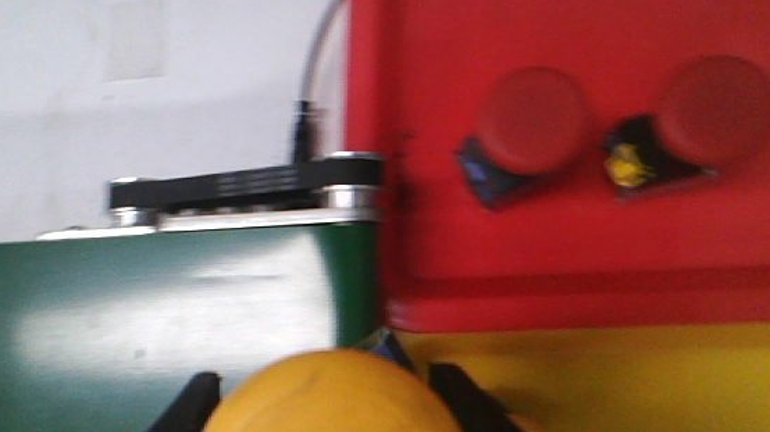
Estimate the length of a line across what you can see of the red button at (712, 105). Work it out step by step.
Actual size ≈ 3.7 cm
Edges: (712, 56), (712, 165)
Size in the image = 165 - 56 = 109 px
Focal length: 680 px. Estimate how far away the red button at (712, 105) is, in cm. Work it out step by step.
Distance from the camera = focal length × actual size / size in the image = 680 × 3.7 / 109 = 23.1 cm
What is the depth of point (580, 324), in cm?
26.8
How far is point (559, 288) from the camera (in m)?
0.279
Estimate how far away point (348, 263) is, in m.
0.245
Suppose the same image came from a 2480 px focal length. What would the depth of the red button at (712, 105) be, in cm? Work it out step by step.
Distance from the camera = focal length × actual size / size in the image = 2480 × 3.7 / 109 = 84.2 cm
